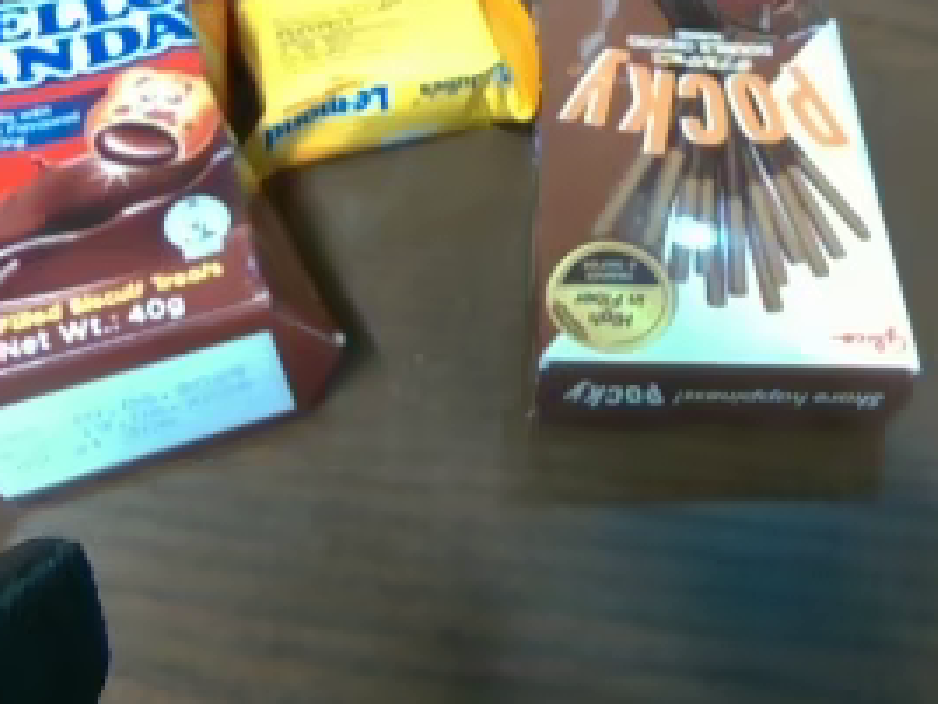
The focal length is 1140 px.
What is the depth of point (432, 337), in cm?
24.6
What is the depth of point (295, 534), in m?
0.216
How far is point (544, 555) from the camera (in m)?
0.218
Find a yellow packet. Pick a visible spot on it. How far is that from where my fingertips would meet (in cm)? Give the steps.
Where the fingertips would meet: at (603, 603), depth ≈ 9.5 cm
Yellow packet: at (390, 43), depth ≈ 26.6 cm
Forward = object depth − fingertip depth = 26.6 − 9.5 = 17.1 cm
Right of the fingertips ≈ -5.2 cm
Down from the fingertips ≈ -7.0 cm
Straight-line distance = √(forward² + right² + down²) = √(17.1² + (-5.2)² + (-7.0)²) = 19.2 cm
